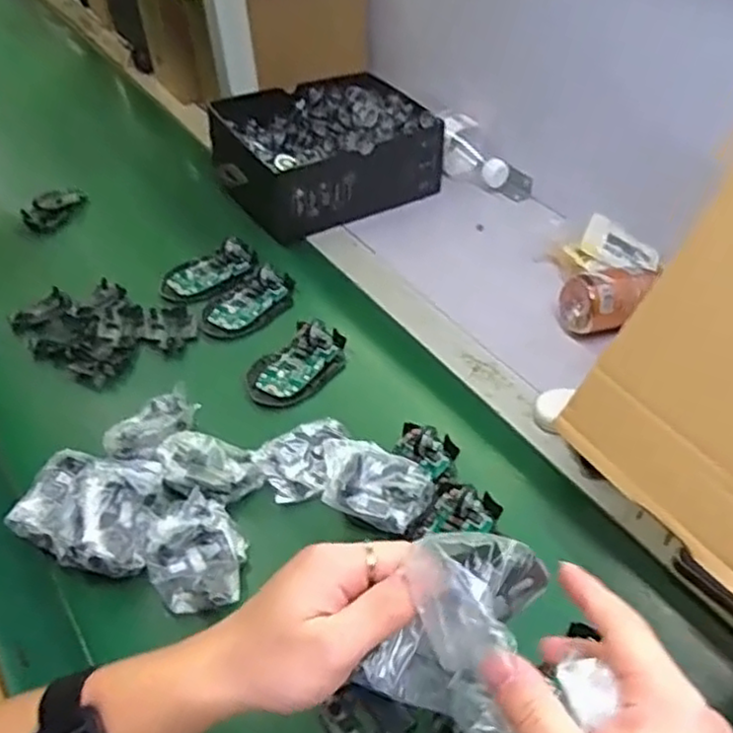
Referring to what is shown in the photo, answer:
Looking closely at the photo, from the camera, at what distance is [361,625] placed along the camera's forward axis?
300 mm

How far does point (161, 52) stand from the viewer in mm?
1165

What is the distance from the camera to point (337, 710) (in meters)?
0.413

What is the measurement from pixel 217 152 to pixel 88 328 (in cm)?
28.9

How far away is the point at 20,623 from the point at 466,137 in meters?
0.764

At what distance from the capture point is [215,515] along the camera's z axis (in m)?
0.527

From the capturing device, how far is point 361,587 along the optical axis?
0.318 m

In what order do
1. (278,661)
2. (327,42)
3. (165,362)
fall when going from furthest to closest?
1. (327,42)
2. (165,362)
3. (278,661)

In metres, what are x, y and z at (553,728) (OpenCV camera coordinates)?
(0.077, 0.150, 0.253)

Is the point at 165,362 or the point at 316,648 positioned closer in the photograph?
the point at 316,648

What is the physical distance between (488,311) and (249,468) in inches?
13.95

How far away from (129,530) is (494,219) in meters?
0.585

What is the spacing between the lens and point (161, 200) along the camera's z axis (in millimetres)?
951

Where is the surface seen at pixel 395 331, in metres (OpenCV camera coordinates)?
(0.031, -0.024, 0.740)

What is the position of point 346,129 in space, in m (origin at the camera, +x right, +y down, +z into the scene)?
(-0.022, -0.263, 0.899)

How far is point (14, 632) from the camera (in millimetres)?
487

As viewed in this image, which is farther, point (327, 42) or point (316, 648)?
point (327, 42)

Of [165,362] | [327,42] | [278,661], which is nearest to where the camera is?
[278,661]

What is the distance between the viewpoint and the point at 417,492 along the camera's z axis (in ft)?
1.747

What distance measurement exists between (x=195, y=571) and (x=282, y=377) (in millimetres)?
225

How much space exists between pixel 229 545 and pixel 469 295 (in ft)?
1.394

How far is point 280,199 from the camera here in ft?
2.725
